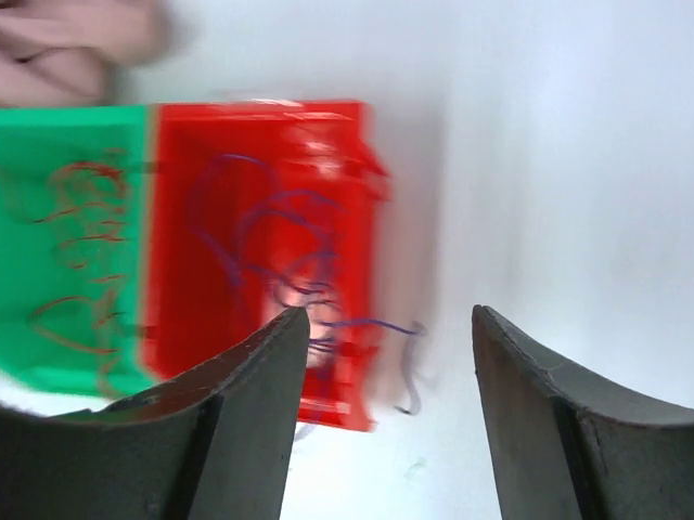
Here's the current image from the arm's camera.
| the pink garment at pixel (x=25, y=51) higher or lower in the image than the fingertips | higher |
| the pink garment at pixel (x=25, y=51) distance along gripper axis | 9.3 inches |
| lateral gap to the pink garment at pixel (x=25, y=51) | left by 10.0 inches |
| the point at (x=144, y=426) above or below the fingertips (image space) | below |
